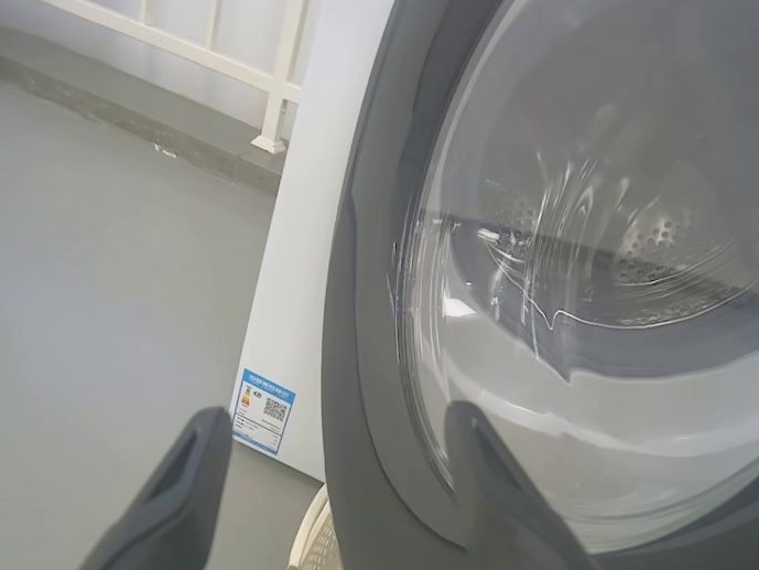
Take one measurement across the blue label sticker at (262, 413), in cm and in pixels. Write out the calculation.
Physical size ≈ 6.4 cm
Endpoints: (234, 404), (288, 421)
Size in pixels = sqrt((288 - 234)^2 + (421 - 404)^2) = 57 px
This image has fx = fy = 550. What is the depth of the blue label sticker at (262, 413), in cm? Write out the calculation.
Depth = focal length * physical size / size in pixels = 550 * 6.4 / 57 = 61.8 cm
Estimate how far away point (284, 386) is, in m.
0.582
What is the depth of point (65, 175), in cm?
105.7
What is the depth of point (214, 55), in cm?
125.6
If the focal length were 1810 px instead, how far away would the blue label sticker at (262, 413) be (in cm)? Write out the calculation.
Depth = focal length * physical size / size in pixels = 1810 * 6.4 / 57 = 203.2 cm
